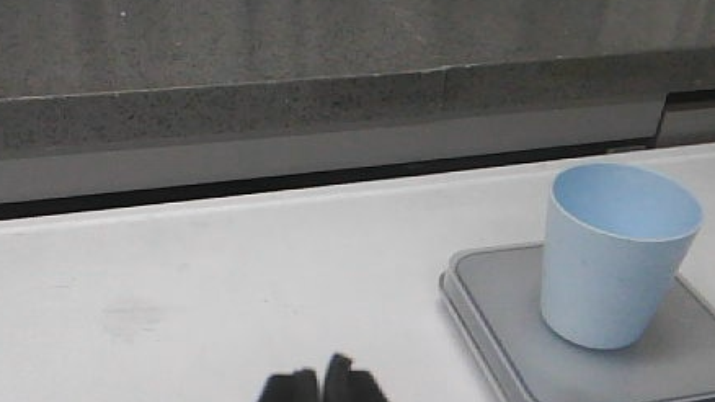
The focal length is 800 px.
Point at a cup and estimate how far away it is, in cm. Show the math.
Location: (608, 275)
Opposite edges: (595, 347), (635, 167)
Span in pixels = sqrt((635 - 595)^2 + (347 - 167)^2) = 184 px
Real span ≈ 10.1 cm
Distance from the camera = focal length * real span / span in pixels = 800 * 10.1 / 184 = 43.9 cm
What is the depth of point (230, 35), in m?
0.653
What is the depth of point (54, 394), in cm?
45.4
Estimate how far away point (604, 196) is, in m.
0.450
